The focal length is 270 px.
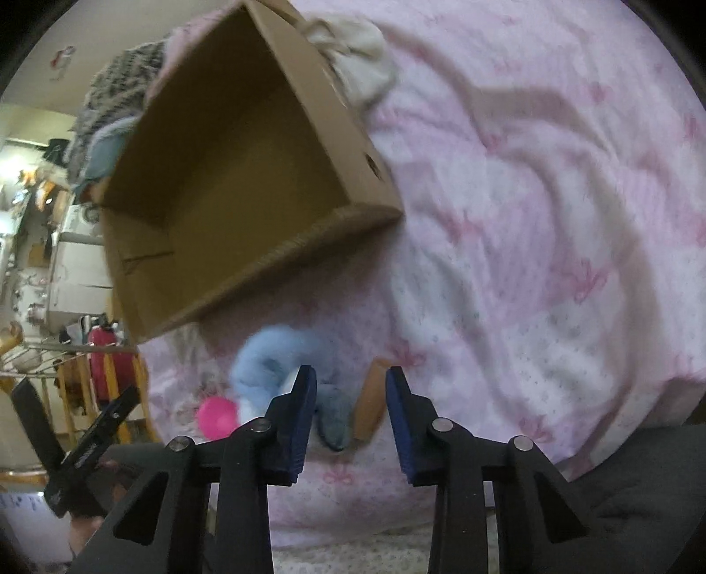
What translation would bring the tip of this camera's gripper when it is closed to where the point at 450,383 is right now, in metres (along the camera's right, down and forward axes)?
(0.055, 0.007, 0.013)

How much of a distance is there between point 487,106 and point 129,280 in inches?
15.32

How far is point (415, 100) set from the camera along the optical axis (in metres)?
0.182

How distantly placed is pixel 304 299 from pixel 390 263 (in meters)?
0.076

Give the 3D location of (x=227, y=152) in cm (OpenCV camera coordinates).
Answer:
(-12.9, -16.0, 22.9)

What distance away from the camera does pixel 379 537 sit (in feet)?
0.494

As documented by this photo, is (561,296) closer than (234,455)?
No

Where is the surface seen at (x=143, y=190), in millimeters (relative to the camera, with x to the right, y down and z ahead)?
(-255, -143, 240)

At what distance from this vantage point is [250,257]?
0.799 ft

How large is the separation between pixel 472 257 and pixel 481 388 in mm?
75

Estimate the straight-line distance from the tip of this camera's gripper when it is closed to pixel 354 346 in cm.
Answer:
5.6

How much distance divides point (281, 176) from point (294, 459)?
0.712 feet

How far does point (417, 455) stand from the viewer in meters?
0.068

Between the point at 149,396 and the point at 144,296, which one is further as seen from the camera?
the point at 149,396

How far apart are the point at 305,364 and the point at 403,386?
0.211 ft

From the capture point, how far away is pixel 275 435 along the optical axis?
75 millimetres

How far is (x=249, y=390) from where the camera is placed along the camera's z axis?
143 mm

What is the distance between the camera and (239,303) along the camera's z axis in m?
0.252

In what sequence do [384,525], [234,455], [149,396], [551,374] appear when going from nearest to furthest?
[234,455] < [551,374] < [384,525] < [149,396]

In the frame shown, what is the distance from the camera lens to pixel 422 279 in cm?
16.0

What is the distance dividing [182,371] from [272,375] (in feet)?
0.828

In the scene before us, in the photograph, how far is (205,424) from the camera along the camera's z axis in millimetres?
207

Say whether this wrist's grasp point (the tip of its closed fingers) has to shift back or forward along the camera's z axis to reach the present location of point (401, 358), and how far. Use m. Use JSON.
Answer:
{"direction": "forward", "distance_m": 0.034}

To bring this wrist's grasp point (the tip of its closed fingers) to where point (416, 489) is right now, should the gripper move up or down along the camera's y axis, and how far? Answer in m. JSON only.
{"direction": "down", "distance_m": 0.075}

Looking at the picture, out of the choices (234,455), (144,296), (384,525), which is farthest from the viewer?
(144,296)

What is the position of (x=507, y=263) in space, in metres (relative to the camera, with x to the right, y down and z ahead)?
(0.091, -0.025, 0.137)

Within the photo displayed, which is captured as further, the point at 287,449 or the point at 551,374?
the point at 551,374
